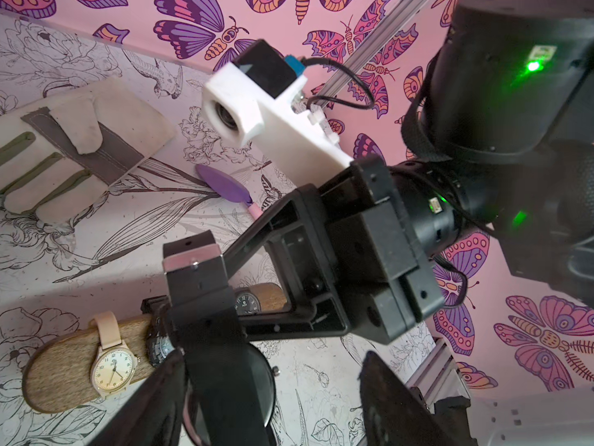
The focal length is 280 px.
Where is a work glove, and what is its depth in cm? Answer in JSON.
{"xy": [49, 155], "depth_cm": 33.6}
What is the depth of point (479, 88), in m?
0.121
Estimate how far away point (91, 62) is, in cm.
44.2
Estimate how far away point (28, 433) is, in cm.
23.9
